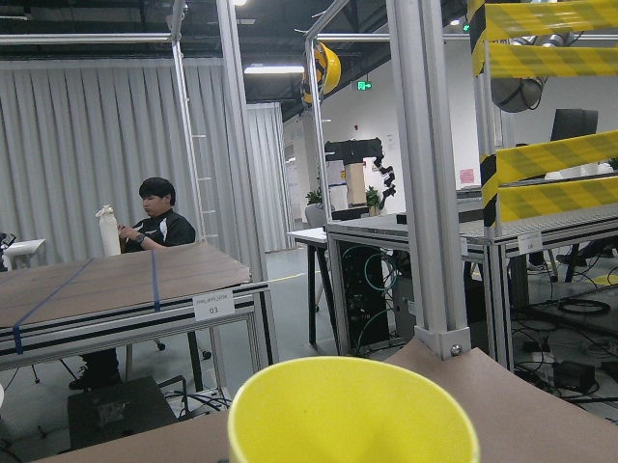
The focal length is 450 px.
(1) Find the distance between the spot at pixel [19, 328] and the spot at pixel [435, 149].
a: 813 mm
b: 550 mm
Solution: a
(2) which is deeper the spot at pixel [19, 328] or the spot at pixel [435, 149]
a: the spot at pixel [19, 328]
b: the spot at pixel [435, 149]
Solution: a
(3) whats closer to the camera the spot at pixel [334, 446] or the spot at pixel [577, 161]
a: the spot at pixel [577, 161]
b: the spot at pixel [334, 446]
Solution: b
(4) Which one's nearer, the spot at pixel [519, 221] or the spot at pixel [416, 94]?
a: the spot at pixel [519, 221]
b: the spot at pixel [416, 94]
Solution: b
